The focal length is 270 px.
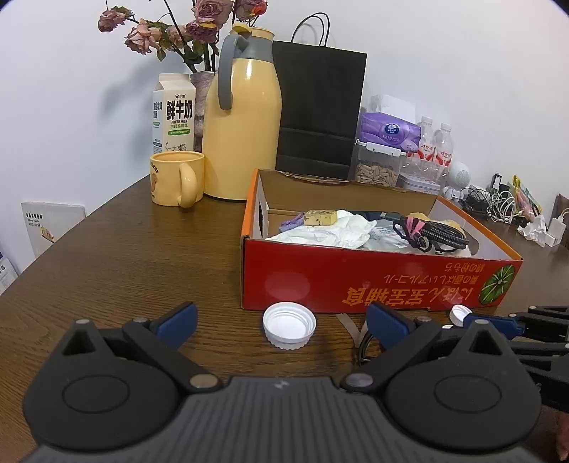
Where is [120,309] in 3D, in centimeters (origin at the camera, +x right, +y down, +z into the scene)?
(-14.6, 6.4, 20.0)

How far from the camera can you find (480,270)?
0.218 metres

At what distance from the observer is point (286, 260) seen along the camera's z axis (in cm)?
19.7

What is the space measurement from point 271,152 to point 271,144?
15mm

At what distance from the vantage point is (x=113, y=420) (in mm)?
38

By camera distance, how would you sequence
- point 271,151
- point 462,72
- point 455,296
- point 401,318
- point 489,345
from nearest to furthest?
point 489,345
point 401,318
point 455,296
point 271,151
point 462,72

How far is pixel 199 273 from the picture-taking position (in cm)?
26.5

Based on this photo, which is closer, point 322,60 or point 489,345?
point 489,345

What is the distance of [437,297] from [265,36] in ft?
1.523

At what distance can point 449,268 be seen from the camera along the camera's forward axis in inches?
8.32

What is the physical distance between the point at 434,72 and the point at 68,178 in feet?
3.920

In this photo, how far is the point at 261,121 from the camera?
41.1 cm

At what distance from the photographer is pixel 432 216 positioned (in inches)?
16.69

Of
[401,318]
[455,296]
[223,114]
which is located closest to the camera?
[401,318]

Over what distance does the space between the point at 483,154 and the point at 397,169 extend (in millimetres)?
414

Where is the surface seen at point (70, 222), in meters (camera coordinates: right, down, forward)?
(-0.776, -0.057, 0.744)

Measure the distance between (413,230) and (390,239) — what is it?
0.028 meters

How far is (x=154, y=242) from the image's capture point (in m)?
0.308

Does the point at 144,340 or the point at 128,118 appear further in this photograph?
the point at 128,118

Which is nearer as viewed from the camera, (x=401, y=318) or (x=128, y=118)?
(x=401, y=318)

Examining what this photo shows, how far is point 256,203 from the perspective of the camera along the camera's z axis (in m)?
0.285

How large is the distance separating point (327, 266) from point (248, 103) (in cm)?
31.2

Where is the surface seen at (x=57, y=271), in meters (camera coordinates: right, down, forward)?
(-0.258, 0.039, 0.220)
